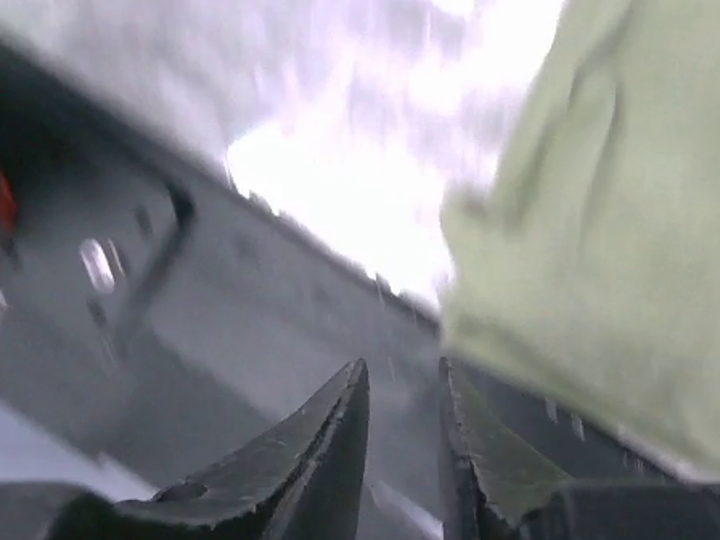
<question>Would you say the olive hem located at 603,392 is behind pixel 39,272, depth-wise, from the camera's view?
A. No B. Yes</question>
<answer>A.</answer>
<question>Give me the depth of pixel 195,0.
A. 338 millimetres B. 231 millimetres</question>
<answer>B.</answer>
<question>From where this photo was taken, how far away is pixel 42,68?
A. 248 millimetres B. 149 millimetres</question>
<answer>A.</answer>
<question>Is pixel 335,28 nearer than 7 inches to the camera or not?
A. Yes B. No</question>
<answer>B.</answer>
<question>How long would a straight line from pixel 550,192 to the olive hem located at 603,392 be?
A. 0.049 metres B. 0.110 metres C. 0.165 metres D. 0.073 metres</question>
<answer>D.</answer>
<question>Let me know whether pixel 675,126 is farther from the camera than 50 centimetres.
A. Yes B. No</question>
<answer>B.</answer>
